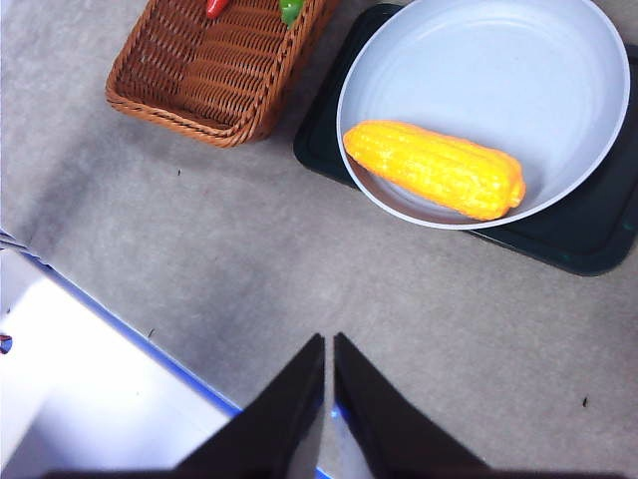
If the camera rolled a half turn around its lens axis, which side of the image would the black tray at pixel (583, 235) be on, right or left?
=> left
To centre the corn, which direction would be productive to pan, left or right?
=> right
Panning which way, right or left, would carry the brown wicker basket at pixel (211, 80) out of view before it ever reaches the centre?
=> right
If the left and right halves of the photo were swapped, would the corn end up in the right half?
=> no
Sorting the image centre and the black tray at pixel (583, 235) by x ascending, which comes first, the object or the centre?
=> the centre
